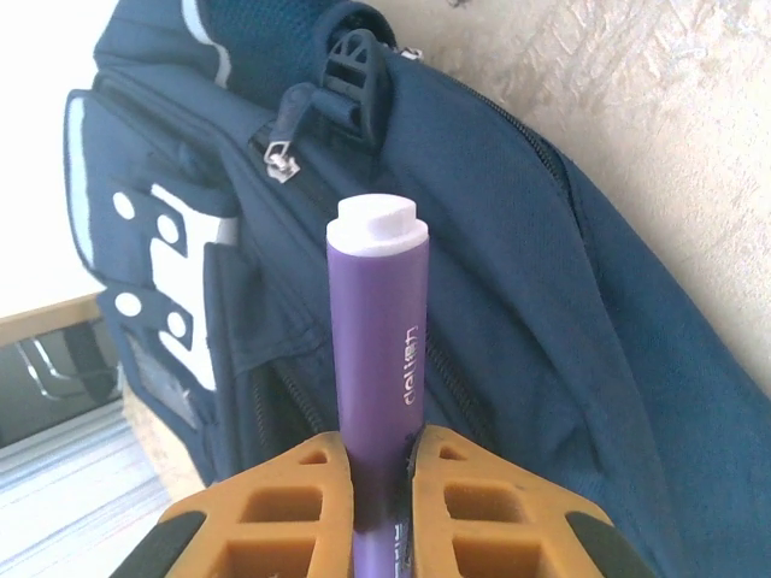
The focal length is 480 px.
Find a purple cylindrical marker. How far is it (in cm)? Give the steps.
Position in the image: (376, 325)
Edge pixels: (336, 385), (423, 385)
Size in the image = 423 - 336 = 87 px
Physical size: about 1.4 cm
Distance from the camera = focal length * physical size / size in the image = 480 * 1.4 / 87 = 7.7 cm
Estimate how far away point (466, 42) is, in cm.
19.7
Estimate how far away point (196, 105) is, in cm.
20.3
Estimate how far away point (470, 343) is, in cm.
15.6
